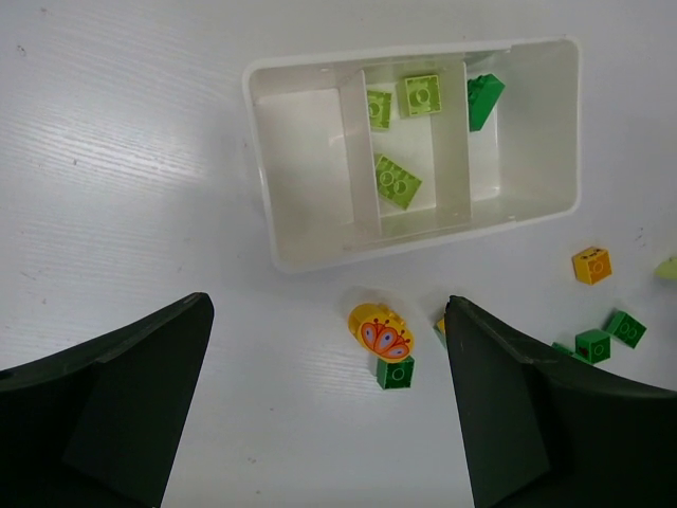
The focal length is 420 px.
Operator: Trimming the picture strip by strip from its bottom, does the lime brick at (419, 97) survive longer than the small green brick at (394, 376)?
Robot: yes
Operator: Which gripper side, left or right, should face the lime brick at (419, 97) for a sideways push, as the camera sees it?
Robot: right
Operator: Would a line sliding down from the top of the photo reach the small green brick at (394, 376) before the lime brick at (419, 97)?
Robot: no
